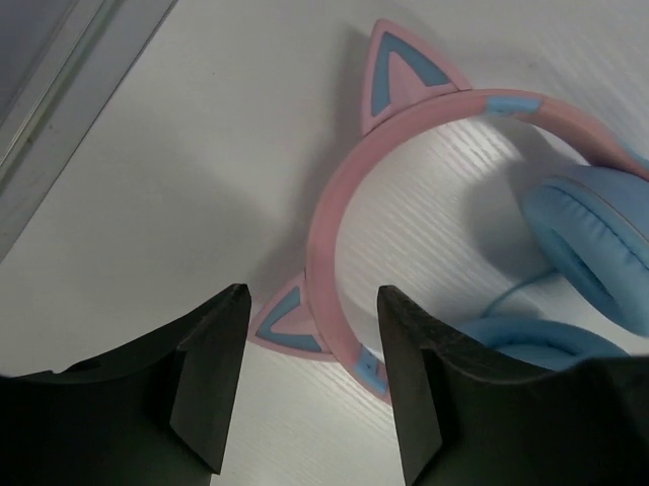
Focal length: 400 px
- in the image, relative to the headphones, is the cat ear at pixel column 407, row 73 left or right?
- Left.
- Say left or right: where is the pink headband relative to the gripper in the picture?
- Right.
- Answer down or up: on screen, which way is the headphones from the pink headband?
- Down.
- fingertips past the headphones after moving the gripper 0.012 m forward? (Y/N)
- N.
- which way does the headphones move in the image to get to the cat ear, up or down?
- Up.
- If we drive the gripper forward 0.05 m, do the fingertips go past the point where they'd be even with the cat ear? (Y/N)
- N.
